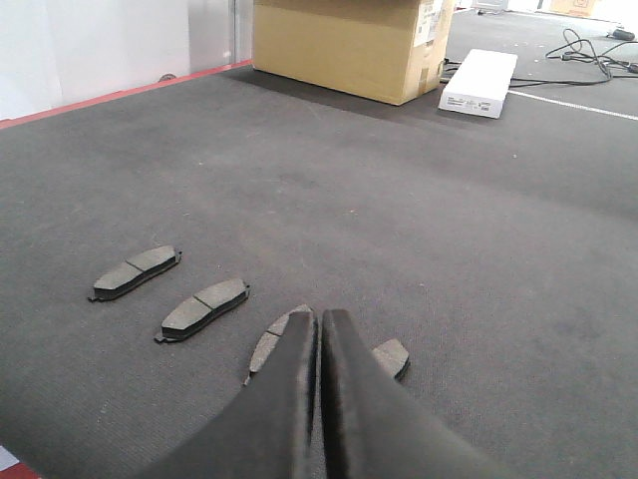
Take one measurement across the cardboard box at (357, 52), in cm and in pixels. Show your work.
Actual size ≈ 51.0 cm
Edge pixels: (253, 52), (445, 52)
Size in the image = 445 - 253 = 192 px
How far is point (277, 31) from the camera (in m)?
1.293
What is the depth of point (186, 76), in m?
1.315
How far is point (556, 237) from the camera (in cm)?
70.7
